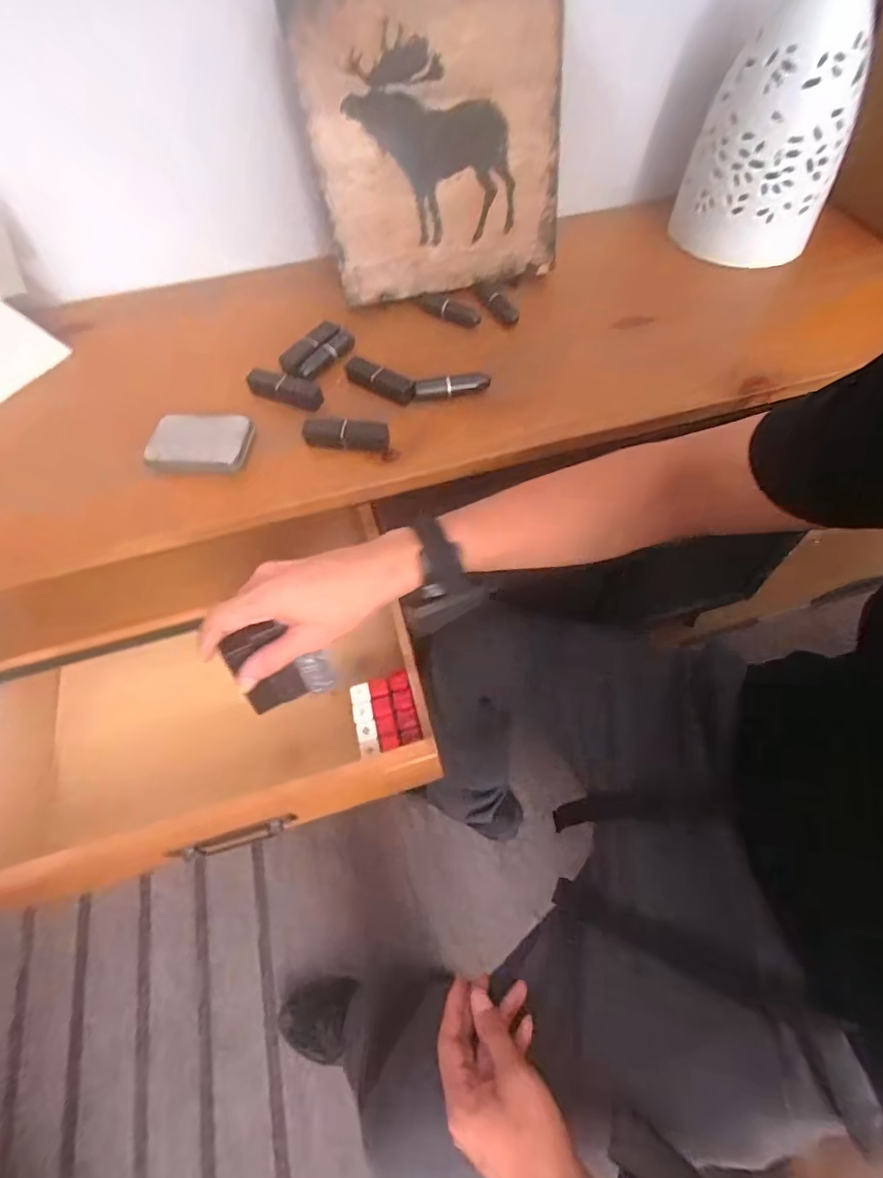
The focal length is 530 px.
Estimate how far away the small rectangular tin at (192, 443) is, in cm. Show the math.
Opposite edges: (146, 443), (251, 444)
True size ≈ 9.7 cm
Size in the image = sqrt((251 - 146)^2 + (444 - 443)^2) = 105 px
Depth = focal length * true size / size in the image = 530 * 9.7 / 105 = 49.0 cm
